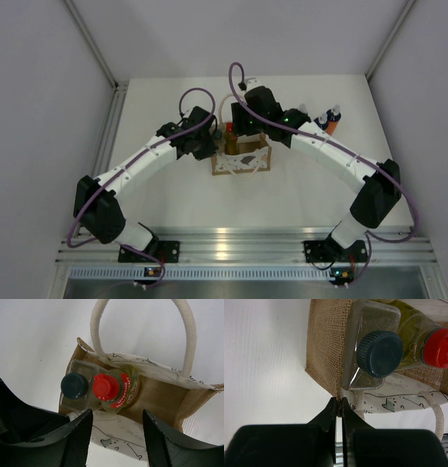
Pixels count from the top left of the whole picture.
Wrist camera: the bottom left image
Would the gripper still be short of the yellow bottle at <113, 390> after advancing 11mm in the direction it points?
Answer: Yes.
